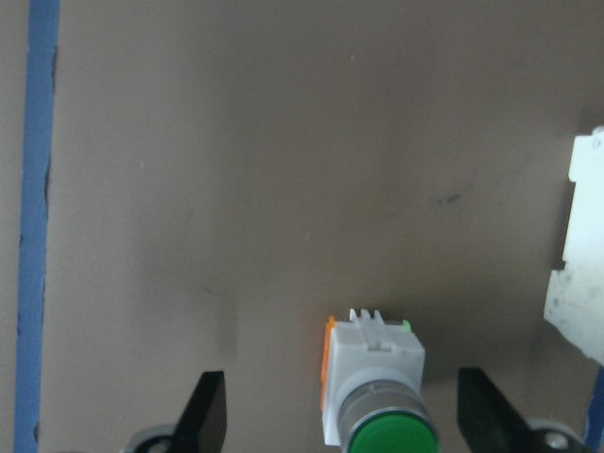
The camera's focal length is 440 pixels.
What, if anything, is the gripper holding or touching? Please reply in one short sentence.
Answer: The gripper does not appear to be holding or touching anything, as there is a gap on each side between its fingers and the object between them.
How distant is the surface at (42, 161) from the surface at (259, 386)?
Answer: About 120mm, straight-line.
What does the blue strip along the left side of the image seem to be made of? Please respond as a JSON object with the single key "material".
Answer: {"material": "adhesive tape"}
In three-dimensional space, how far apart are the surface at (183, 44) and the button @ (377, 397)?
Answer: Just about 134mm.
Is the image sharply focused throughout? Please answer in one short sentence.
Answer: No, the image is somewhat soft, and the dark gripper fingers at the bottom edge are noticeably blurred.
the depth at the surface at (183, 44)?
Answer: Approximately 155mm.
